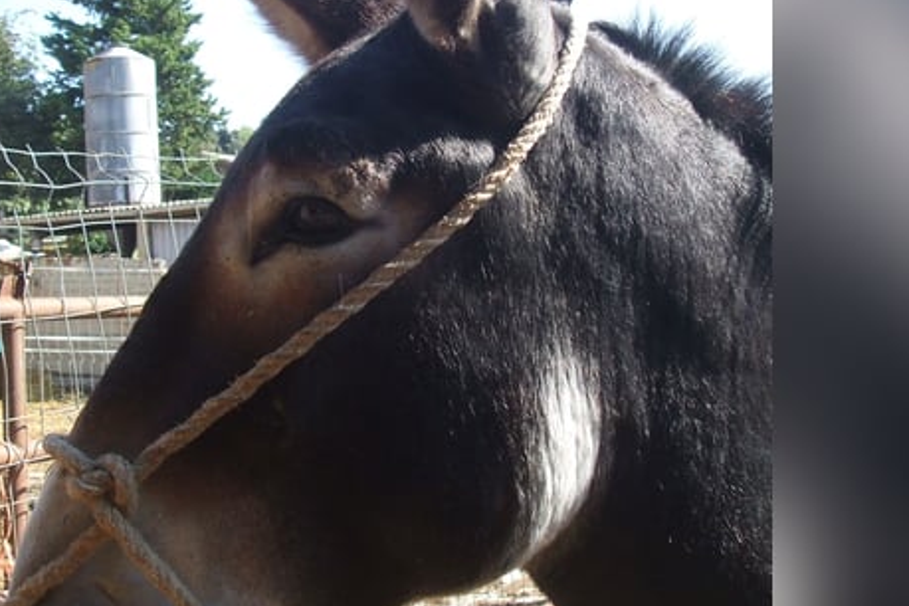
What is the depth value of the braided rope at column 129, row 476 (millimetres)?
709
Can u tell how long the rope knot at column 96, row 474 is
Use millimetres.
68
